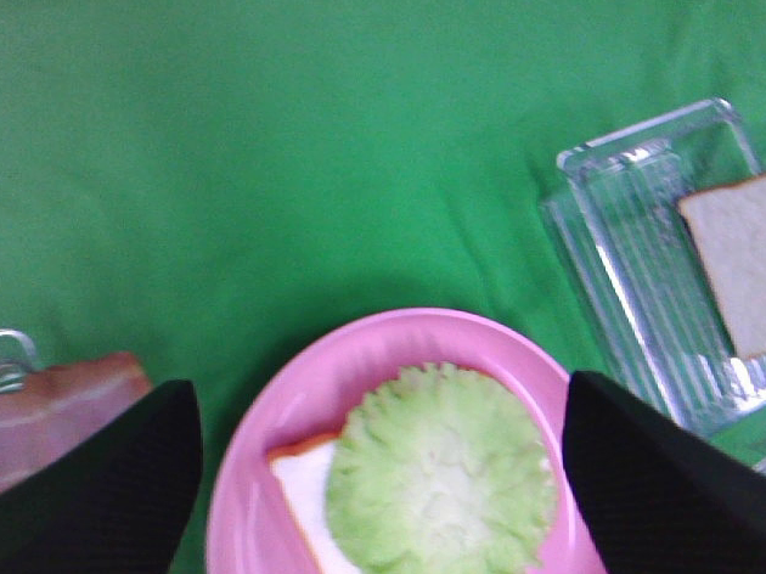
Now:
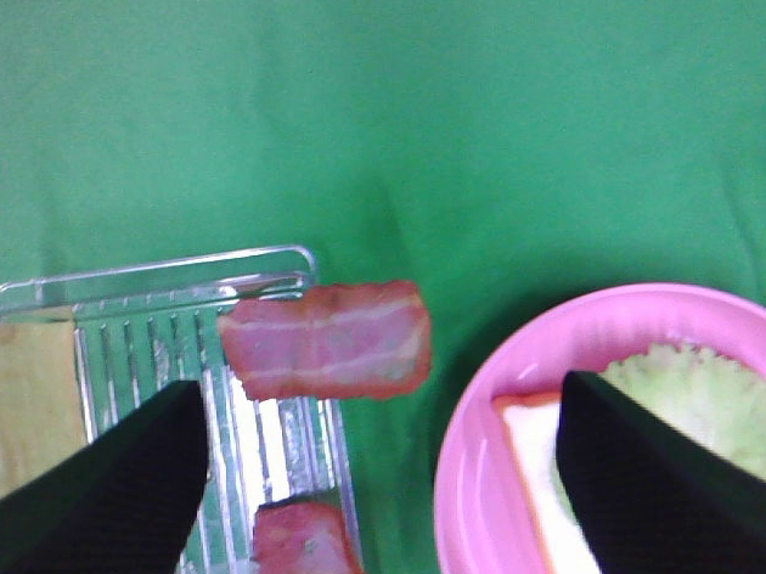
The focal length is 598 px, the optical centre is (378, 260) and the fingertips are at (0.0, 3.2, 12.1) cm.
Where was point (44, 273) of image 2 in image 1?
out of view
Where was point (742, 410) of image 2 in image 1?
[486, 416]
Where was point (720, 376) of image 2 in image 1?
[464, 387]
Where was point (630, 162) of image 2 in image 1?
[365, 199]
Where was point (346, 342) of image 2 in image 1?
[71, 430]
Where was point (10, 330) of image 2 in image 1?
out of view
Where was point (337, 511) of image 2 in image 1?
out of view
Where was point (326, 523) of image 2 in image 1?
out of view
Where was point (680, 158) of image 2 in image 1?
[408, 190]
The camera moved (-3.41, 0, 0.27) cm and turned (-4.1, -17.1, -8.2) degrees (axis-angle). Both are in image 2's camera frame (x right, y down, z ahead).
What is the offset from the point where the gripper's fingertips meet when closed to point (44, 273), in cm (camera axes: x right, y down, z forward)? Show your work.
In image 1: out of view, so can't triangulate
Depth by eye: about 28.9 cm
Right of the camera = (x - centre x) * depth / focal length = (44 - 378) * 28.9 / 598 = -16.1 cm
Down from the camera = (y - centre y) * depth / focal length = (273 - 260) * 28.9 / 598 = 0.6 cm
From the fingertips = (right, down, depth) - fingertips = (-16.1, 0.6, 28.9) - (0.0, 3.2, 12.1) = (-16.1, -2.6, 16.8) cm
Between the fingers? no
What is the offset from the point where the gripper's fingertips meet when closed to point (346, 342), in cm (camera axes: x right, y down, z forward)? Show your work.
In image 1: (71, 430)
Lens distortion: small
Without the rotation = (71, 430) rotated by (4.1, 17.1, 8.2) degrees = (259, 342)
Disparity in x = 259 - 346 = -87 px
Pixels from centre = 259 - 378 = -119 px
Depth = (focal length * move right - pixels from centre * move ahead) / disparity = (598 * (-3.41) - (-119) * 0.27) / (-87) = (-2039.18 - (-32.13)) / (-87) = -2007.05 / (-87) = 23.1 cm
Right of the camera = (x - centre x) * depth / focal length = (346 - 378) * 23.1 / 598 = -1.2 cm
Down from the camera = (y - centre y) * depth / focal length = (342 - 260) * 23.1 / 598 = 3.2 cm
From the fingertips = (right, down, depth) - fingertips = (-1.2, 3.2, 23.1) - (0.0, 3.2, 12.1) = (-1.2, 0.0, 11.0) cm
Between the fingers? no
